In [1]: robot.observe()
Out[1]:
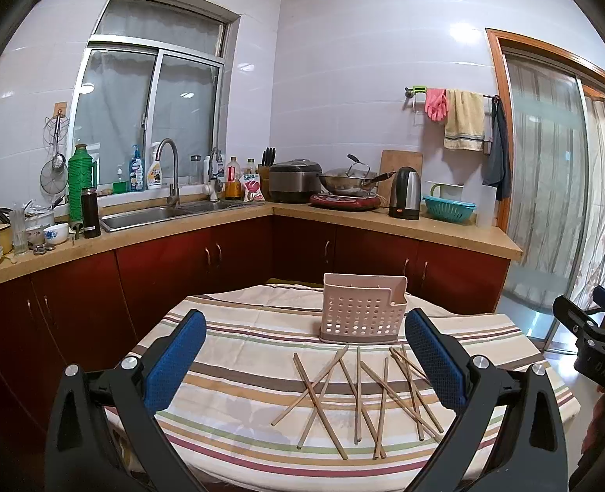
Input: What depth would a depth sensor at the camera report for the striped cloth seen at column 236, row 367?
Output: 41.9 centimeters
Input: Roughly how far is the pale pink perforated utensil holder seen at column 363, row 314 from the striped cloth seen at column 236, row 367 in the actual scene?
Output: 28.1 centimeters
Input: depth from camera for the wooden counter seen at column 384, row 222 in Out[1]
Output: 91.2 centimeters
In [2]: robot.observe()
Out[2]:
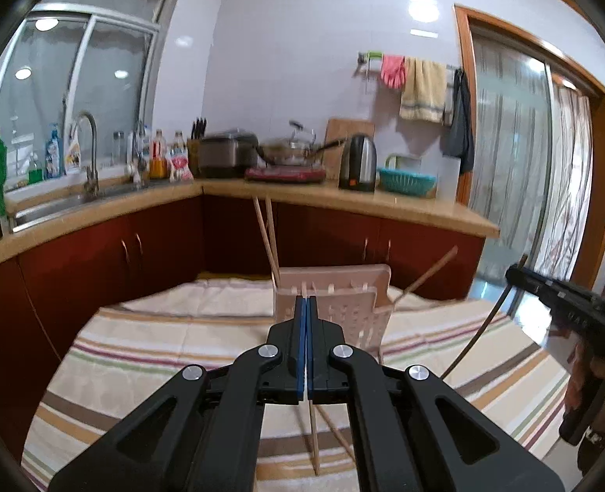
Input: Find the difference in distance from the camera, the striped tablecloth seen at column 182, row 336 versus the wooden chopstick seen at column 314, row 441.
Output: 15.8 centimeters
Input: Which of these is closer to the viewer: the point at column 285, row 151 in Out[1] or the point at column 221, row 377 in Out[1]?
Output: the point at column 221, row 377 in Out[1]
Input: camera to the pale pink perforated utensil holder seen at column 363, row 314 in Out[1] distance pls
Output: 47.8 centimeters
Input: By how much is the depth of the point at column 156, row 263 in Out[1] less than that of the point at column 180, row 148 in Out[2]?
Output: 35.9 centimeters
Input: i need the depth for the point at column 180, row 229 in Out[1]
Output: 79.6 centimeters
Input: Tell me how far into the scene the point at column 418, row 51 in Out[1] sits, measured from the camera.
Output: 101.9 centimeters
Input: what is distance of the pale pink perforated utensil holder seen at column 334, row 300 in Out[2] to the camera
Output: 30.7 centimeters
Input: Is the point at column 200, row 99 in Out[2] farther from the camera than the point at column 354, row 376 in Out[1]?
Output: yes
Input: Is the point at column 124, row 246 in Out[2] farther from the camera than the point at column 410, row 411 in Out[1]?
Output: yes
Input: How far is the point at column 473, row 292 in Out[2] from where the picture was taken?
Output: 144.6 centimeters
